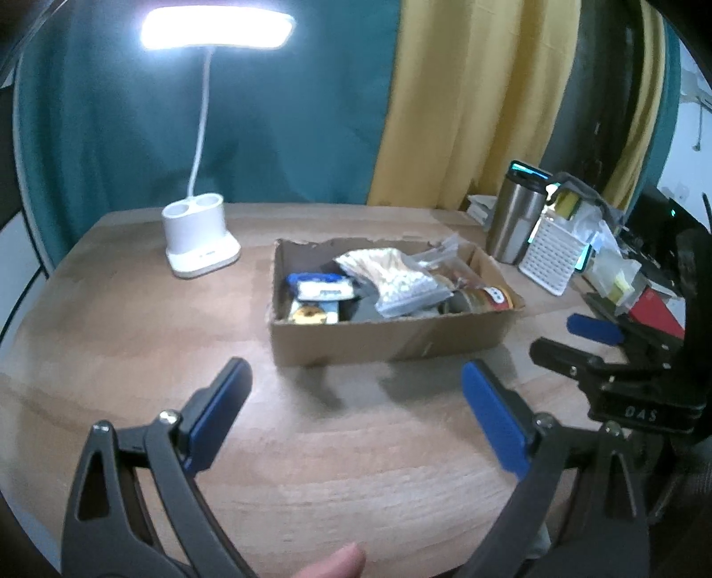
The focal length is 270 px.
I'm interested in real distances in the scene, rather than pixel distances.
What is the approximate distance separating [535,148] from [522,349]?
517 mm

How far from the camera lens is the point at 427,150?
0.480 meters

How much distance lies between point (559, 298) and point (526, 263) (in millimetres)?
90

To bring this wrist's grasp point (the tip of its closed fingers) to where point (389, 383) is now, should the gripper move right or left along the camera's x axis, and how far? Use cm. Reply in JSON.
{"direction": "right", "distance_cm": 3.3}

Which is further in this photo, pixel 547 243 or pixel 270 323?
pixel 547 243

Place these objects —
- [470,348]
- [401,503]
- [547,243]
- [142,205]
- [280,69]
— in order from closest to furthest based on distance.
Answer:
[401,503]
[470,348]
[280,69]
[547,243]
[142,205]

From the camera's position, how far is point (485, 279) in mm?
319

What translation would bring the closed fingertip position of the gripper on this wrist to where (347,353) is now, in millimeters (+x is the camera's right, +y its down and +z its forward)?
(-6, 23, 105)

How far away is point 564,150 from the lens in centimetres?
70.3

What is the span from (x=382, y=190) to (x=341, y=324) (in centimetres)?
41.5

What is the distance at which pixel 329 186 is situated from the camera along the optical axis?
51.5 cm

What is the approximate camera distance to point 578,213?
0.326 m

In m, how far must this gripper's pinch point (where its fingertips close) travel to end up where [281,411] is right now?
0.119

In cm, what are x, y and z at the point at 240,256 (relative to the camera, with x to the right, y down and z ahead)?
(-16.2, -4.5, 36.2)

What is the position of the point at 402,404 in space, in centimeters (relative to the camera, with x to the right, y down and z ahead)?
(4.3, 10.5, 22.7)

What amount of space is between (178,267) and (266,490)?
28.3 cm

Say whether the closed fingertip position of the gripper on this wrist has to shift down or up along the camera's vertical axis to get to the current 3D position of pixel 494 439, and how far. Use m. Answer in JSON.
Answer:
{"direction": "down", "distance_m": 0.019}

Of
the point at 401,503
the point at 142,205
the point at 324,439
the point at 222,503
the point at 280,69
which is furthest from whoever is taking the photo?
the point at 142,205

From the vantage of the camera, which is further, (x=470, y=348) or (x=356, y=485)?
(x=470, y=348)

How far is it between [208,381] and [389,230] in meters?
0.384

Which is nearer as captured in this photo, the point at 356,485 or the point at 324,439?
the point at 356,485

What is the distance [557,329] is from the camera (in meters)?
0.327

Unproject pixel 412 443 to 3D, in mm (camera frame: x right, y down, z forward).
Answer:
(49, 130, 199)

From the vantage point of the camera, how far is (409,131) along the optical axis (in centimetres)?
44.8

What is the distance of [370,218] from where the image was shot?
51.3 cm

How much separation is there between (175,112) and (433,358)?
55.4 cm

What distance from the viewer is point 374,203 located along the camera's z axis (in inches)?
22.15
